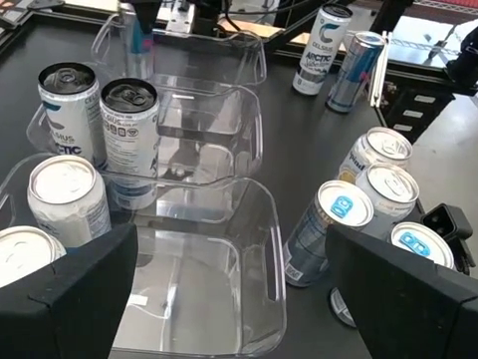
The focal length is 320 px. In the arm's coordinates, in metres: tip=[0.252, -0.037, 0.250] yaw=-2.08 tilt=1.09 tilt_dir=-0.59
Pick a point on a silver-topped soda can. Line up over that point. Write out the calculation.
Silver-topped soda can: pixel (67, 187)
Where the gripper would land: below the image
Error right in the image: about -0.113 m
Error up in the image: about 0.122 m
Image right, in the arm's axes = (cos(yaw), sin(yaw)) = (cos(-2.08), sin(-2.08)) = (-0.487, -0.873)
Image up, in the arm's axes = (-sin(yaw), cos(yaw)) = (0.873, -0.487)
Move = error right * image right + error up * image up = -0.113 * (-0.487, -0.873) + 0.122 * (0.873, -0.487) = (0.162, 0.039) m
Goal = tip + move = (0.252, -0.037) + (0.162, 0.039) = (0.414, 0.002) m
Distance to move = sqrt(0.162^2 + 0.039^2) = 0.167 m
Already lined up (within 0.02 m)? 0.167 >= 0.02, so no
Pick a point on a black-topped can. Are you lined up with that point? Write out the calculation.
Black-topped can: pixel (128, 95)
Where the gripper would land: below the image
Error right in the image: about -0.073 m
Error up in the image: about 0.208 m
Image right, in the arm's axes = (cos(yaw), sin(yaw)) = (cos(-2.08), sin(-2.08)) = (-0.487, -0.873)
Image up, in the arm's axes = (-sin(yaw), cos(yaw)) = (0.873, -0.487)
Move = error right * image right + error up * image up = -0.073 * (-0.487, -0.873) + 0.208 * (0.873, -0.487) = (0.217, -0.038) m
Goal = tip + move = (0.252, -0.037) + (0.217, -0.038) = (0.469, -0.075) m
Distance to move = sqrt(0.217^2 + (-0.038)^2) = 0.220 m
Lined up (within 0.02 m)? 0.220 >= 0.02, so no
